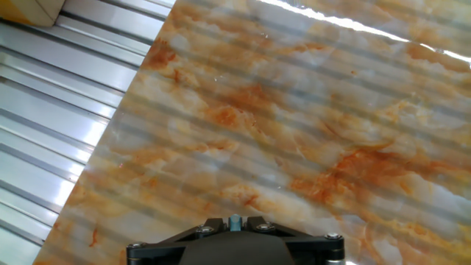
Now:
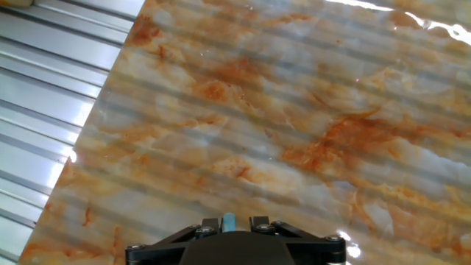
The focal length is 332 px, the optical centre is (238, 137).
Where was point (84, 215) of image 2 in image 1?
[91, 236]
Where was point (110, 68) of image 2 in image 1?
[125, 89]
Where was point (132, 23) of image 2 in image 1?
[149, 46]
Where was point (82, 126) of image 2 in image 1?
[94, 146]
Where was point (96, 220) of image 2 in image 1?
[103, 241]
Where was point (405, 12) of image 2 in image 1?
[422, 45]
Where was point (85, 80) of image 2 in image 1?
[101, 100]
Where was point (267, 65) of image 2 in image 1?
[280, 92]
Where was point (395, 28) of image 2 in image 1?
[411, 61]
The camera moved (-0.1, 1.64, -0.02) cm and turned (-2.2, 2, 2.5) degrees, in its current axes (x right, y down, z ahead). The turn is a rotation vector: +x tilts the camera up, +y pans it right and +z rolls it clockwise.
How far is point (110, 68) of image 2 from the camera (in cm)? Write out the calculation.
Match in image 1: (125, 89)
Lens distortion: small
Without the rotation = (125, 89) rotated by (2.2, -2, -2.5) degrees = (109, 81)
Parallax in y = 81 − 68 = 13 px
Pixels from centre = 81 − 137 = -56 px
Depth = (focal length × move down − pixels from centre × move ahead) / parallax = (332 × 1.64 − (-56) × (-0.02)) / 13 = (544.48 − 1.12) / 13 = 543.36 / 13 = 41.8 cm
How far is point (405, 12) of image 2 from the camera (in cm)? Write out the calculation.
Match in image 1: (422, 45)
Lens distortion: small
Without the rotation = (422, 45) rotated by (2.2, -2, -2.5) degrees = (405, 25)
Parallax in y = 25 − 12 = 13 px
Pixels from centre = 25 − 137 = -112 px
Depth = (focal length × move down − pixels from centre × move ahead) / parallax = (332 × 1.64 − (-112) × (-0.02)) / 13 = (544.48 − 2.24) / 13 = 542.24 / 13 = 41.7 cm
